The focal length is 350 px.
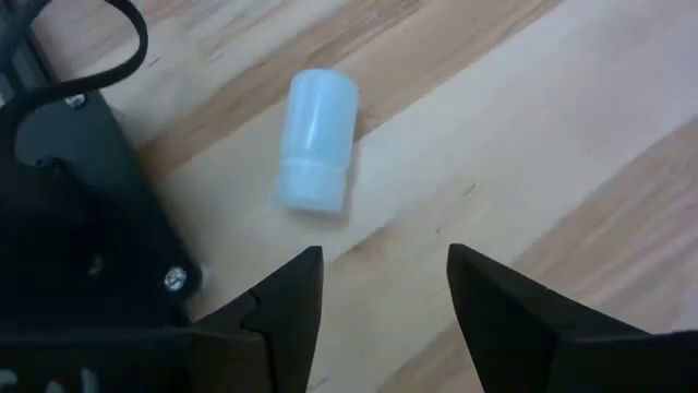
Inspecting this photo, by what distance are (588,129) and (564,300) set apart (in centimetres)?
14.9

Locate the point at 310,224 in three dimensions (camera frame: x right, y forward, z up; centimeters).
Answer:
(-2.2, 18.4, -1.2)

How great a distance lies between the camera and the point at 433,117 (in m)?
0.189

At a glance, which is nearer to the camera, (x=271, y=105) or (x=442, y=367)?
(x=442, y=367)

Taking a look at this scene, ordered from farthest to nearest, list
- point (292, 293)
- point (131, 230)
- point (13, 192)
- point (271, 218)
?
point (271, 218)
point (131, 230)
point (13, 192)
point (292, 293)

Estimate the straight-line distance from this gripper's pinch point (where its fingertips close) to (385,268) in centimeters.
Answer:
6.9

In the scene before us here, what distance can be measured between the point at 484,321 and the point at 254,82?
0.175m

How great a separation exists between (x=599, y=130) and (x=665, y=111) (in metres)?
0.035

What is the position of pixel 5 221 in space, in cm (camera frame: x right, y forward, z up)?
(-11.6, 11.7, -0.7)

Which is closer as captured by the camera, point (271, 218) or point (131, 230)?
point (131, 230)

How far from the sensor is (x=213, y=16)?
21.0 cm

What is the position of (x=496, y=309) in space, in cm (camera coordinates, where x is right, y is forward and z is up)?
(3.1, 7.6, -2.4)

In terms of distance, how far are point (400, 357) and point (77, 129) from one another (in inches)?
7.61

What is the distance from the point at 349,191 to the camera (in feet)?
0.608

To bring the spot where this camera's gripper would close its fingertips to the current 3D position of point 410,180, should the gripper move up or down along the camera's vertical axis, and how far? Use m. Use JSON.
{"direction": "up", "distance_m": 0.029}

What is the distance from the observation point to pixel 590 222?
17.3cm

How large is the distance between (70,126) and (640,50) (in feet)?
0.974

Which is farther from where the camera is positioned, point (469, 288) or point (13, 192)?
point (13, 192)

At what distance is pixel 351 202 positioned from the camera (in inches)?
7.25

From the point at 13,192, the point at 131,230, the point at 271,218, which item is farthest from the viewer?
the point at 271,218

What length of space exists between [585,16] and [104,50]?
28.0 centimetres

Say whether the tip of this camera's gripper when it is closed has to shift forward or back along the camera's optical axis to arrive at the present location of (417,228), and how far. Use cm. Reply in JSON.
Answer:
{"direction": "forward", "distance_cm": 7.0}

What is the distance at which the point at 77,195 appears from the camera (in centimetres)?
15.0

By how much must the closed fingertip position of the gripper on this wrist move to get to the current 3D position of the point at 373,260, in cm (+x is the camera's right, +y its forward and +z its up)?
(0.1, 6.8, -1.1)

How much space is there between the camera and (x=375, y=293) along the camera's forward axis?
175 millimetres

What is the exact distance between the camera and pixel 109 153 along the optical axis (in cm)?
16.9

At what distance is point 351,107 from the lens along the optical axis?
0.575 feet
